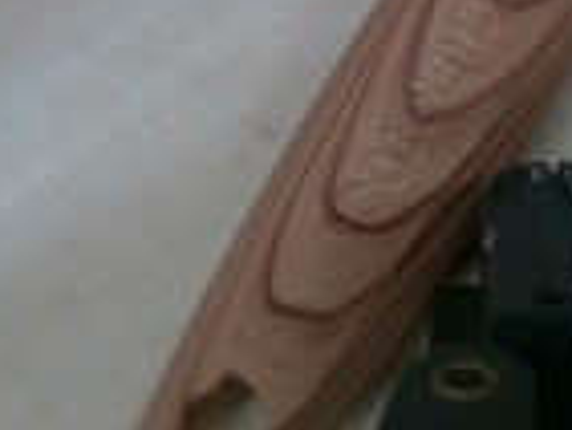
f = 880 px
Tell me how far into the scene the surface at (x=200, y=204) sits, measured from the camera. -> 130 millimetres.
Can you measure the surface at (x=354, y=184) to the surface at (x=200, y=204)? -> 25 millimetres.
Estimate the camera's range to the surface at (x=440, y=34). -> 113 millimetres.
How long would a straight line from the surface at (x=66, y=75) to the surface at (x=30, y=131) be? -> 9 millimetres.
